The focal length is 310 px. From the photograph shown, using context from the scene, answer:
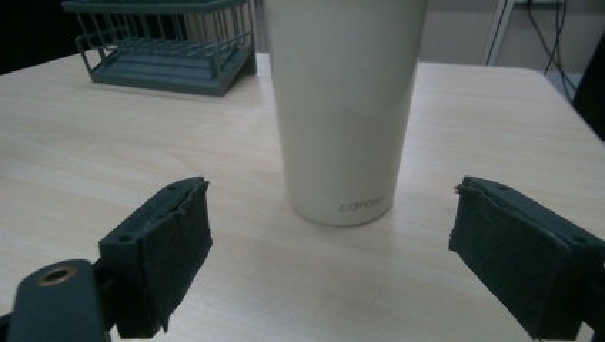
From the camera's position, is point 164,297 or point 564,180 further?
point 564,180

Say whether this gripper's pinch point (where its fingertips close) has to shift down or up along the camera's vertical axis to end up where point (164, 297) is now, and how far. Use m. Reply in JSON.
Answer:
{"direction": "down", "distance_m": 0.022}

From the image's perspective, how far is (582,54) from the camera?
1.311m

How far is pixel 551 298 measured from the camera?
2.53 inches

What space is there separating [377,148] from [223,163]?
0.143 meters

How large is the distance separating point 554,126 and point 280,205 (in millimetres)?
280

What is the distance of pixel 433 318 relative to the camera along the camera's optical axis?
0.147 meters

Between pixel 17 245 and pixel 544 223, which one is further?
pixel 17 245

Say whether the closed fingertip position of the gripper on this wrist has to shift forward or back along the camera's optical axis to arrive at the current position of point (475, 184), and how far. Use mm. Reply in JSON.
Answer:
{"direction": "back", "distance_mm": 25}

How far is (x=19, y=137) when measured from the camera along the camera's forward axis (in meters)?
0.319

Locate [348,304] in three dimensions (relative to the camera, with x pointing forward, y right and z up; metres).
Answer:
(0.155, 0.023, -0.067)

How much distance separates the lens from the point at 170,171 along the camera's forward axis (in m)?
0.257

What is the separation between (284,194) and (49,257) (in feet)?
0.491

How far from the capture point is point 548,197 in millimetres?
214

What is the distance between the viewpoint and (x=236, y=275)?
0.171 m

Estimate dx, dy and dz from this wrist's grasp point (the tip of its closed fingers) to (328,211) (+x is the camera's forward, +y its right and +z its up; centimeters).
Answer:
(8.0, 0.8, -1.9)

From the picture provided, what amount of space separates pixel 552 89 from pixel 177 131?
1.455 feet

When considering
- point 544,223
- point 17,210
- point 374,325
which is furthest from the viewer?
point 17,210

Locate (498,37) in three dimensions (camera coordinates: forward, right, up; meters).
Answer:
(1.370, 0.876, 0.594)

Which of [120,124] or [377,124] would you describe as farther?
[120,124]

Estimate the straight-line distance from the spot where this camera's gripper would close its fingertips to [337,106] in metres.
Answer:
0.057

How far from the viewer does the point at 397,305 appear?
0.503ft

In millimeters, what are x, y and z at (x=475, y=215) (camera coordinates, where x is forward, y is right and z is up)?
(85, 48, -12)

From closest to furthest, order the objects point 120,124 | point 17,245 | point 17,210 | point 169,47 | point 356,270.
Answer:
point 356,270, point 17,245, point 17,210, point 120,124, point 169,47

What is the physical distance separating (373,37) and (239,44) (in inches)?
13.20

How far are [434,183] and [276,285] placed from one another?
0.140 meters

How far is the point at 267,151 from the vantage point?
0.908ft
